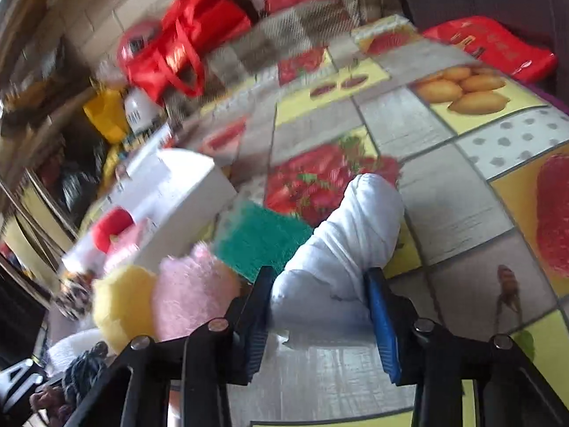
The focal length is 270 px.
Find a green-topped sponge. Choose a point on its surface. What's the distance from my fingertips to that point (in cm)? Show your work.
Where the fingertips would meet: at (323, 278), depth ≈ 12.9 cm
Green-topped sponge: at (254, 236), depth ≈ 15.8 cm
Ahead = object depth - fingertip depth = 15.8 - 12.9 = 2.9 cm
Right of the fingertips ≈ -4.1 cm
Down from the fingertips ≈ -1.7 cm
Distance = √(ahead² + right² + down²) = √(2.9² + (-4.1)² + (-1.7)²) = 5.3 cm
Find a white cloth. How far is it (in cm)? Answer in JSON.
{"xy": [317, 297], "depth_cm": 9.9}
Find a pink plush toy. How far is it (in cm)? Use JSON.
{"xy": [195, 290], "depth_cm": 13.2}
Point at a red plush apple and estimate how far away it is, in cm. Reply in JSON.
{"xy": [114, 222], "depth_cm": 27.0}
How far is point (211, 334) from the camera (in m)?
0.071
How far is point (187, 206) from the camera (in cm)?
22.2
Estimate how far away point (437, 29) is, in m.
0.547
